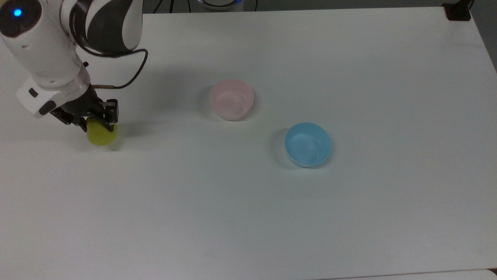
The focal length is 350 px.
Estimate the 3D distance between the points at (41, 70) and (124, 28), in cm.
15.1
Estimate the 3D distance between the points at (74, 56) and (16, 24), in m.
0.117
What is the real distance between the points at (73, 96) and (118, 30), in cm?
16.8
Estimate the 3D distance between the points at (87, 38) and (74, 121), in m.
0.264
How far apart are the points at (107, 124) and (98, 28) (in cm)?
28.7
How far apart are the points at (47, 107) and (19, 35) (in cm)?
15.4
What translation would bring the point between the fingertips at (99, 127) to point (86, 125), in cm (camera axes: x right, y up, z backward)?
-2.6, 0.3, 1.1
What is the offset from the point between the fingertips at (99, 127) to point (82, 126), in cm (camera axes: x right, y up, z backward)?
-2.5, 0.2, 2.9
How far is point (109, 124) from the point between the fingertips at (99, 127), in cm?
4.1
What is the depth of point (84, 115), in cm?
75.8
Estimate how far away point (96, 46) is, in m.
0.586
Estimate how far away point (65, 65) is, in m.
0.585
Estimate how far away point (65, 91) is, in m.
0.624
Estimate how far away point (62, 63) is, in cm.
57.6
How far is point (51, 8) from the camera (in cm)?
54.8
